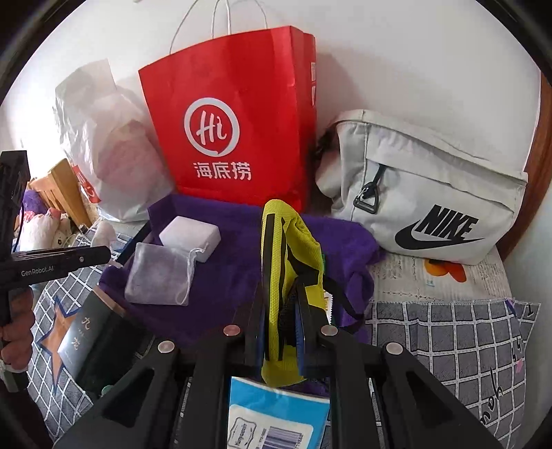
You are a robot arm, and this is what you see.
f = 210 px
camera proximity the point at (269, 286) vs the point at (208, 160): The point at (269, 286).
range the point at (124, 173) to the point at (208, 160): 163 mm.
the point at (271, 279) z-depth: 99 mm.
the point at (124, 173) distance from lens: 279 mm.
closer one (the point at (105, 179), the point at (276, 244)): The point at (276, 244).
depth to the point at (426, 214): 215 mm.
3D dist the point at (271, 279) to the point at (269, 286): 3 mm.
